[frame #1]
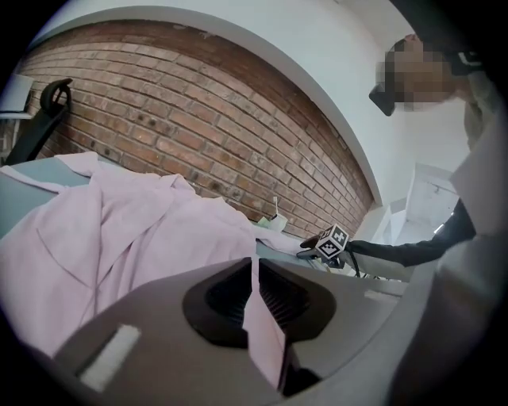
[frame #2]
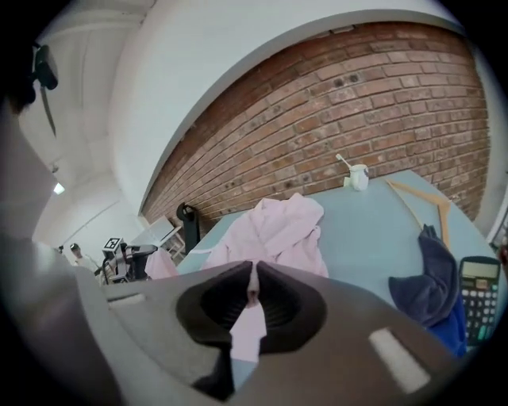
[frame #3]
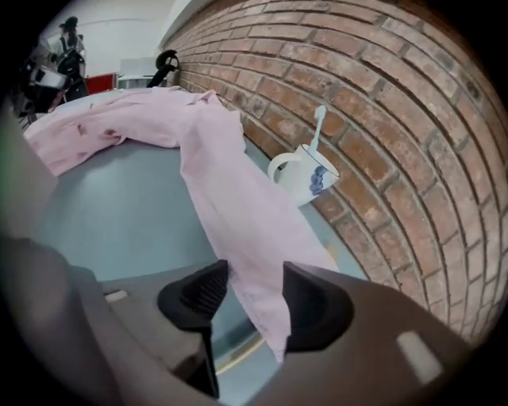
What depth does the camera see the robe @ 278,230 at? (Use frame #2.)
Approx. 17.7 inches
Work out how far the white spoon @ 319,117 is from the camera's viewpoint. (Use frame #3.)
Approx. 6.5 inches
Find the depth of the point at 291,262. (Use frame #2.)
Approx. 11.7 inches
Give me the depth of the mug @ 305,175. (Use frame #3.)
Approx. 6.1 inches
